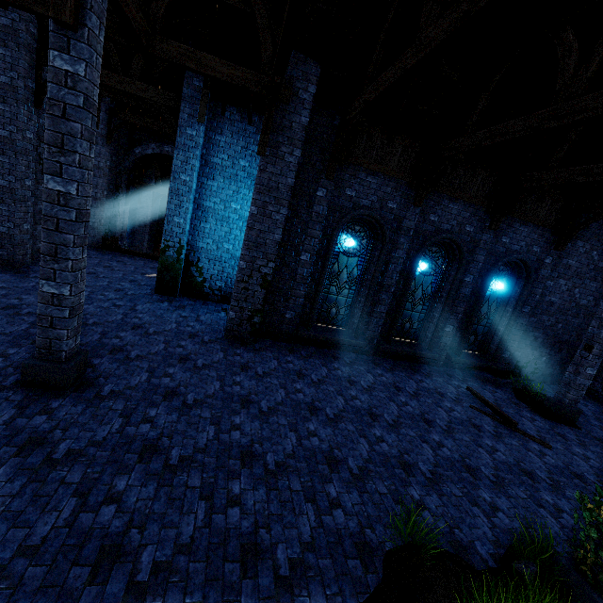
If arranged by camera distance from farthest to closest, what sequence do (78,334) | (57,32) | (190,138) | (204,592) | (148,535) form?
(190,138)
(78,334)
(57,32)
(148,535)
(204,592)

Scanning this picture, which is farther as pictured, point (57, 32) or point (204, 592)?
point (57, 32)

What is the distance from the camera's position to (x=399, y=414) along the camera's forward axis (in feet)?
24.6

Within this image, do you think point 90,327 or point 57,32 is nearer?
point 57,32

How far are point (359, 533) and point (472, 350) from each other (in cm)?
1024

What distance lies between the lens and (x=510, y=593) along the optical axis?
12.1 ft

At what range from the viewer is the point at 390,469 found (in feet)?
18.1

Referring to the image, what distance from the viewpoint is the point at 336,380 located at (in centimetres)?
840

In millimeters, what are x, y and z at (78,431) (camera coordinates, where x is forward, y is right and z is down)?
(4602, -3401, 1977)

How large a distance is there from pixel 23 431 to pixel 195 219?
8546 mm

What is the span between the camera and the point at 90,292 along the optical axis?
10016 millimetres

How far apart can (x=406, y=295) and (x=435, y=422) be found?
419 cm

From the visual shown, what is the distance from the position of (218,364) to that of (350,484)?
165 inches

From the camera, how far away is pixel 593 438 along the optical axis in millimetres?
8938

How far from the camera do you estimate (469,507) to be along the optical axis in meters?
5.11

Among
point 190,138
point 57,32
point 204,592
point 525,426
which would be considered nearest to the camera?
point 204,592

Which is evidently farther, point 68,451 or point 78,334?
point 78,334

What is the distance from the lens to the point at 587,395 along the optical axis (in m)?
12.8

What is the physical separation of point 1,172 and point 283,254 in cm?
935

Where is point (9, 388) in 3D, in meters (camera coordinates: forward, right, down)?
(5.07, -4.91, 1.47)

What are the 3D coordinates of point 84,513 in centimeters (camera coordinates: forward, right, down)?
(351, -253, 247)

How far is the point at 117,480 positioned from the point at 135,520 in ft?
2.22

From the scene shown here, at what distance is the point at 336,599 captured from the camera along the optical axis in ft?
10.9
